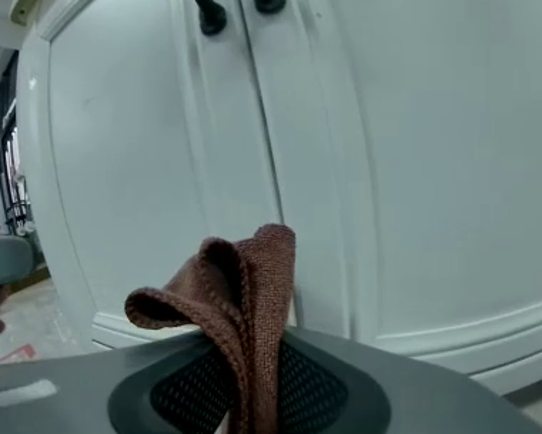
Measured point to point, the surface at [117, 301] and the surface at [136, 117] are 18 cm apart.
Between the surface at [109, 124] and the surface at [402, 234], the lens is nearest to the surface at [402, 234].
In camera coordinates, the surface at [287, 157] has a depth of 12 cm.
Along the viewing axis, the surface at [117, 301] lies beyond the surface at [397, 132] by 8 cm.
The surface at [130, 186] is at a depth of 15 cm.
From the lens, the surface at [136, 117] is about 14 cm away.
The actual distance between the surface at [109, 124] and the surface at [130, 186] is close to 6 cm.
